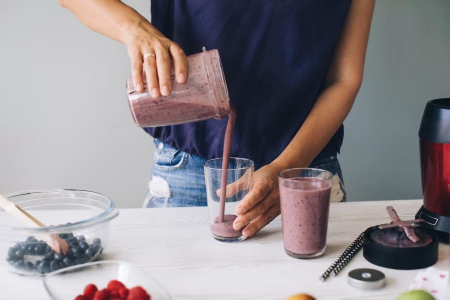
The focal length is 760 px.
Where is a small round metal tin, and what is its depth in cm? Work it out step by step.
Pixel: (366, 279)
Endpoints: (348, 277), (385, 280)
Apparent span = sqrt((385 - 348)^2 + (280 - 277)^2) = 37 px
Physical span ≈ 5.4 cm
Distance from the camera = focal length * physical span / apparent span = 760 * 5.4 / 37 = 110.9 cm
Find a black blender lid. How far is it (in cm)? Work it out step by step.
Pixel: (399, 245)
Endpoints: (364, 240), (437, 249)
Apparent span = sqrt((437 - 364)^2 + (249 - 240)^2) = 74 px
Physical span ≈ 11.3 cm
Distance from the camera = focal length * physical span / apparent span = 760 * 11.3 / 74 = 116.1 cm
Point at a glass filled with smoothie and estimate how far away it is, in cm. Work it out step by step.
Pixel: (304, 211)
Endpoints: (304, 168), (304, 258)
Apparent span = 258 - 168 = 90 px
Physical span ≈ 14.0 cm
Distance from the camera = focal length * physical span / apparent span = 760 * 14.0 / 90 = 118.2 cm
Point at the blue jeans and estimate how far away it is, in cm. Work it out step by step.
Pixel: (190, 178)
Endpoints: (149, 182), (341, 178)
Apparent span = sqrt((341 - 149)^2 + (182 - 178)^2) = 192 px
Physical span ≈ 39.5 cm
Distance from the camera = focal length * physical span / apparent span = 760 * 39.5 / 192 = 156.4 cm
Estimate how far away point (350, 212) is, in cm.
140.5
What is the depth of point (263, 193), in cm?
126.7
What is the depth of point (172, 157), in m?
1.56
